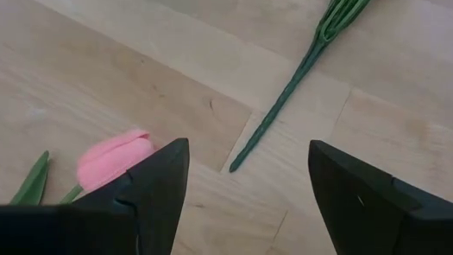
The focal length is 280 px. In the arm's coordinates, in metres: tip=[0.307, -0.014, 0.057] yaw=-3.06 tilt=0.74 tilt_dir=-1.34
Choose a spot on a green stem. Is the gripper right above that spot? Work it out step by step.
Green stem: pixel (74, 190)
Where the gripper would land: (257, 171)
Offset right in the picture ≈ -0.106 m
Offset up in the picture ≈ -0.012 m
Picture right, in the arm's axes = (cos(yaw), sin(yaw)) = (cos(-3.06), sin(-3.06)) = (-0.997, -0.082)
Picture up, in the arm's axes = (-sin(yaw), cos(yaw)) = (0.082, -0.997)
Move = offset right · picture right + offset up · picture up = -0.106 · (-0.997, -0.082) + (-0.012) · (0.082, -0.997) = (0.105, 0.021) m
Target = tip + move = (0.307, -0.014) + (0.105, 0.021) = (0.412, 0.007) m
Length of the move = √(0.105² + 0.021²) = 0.107 m
Lined up (within 0.02 m)? 0.107 ≥ 0.02, so no
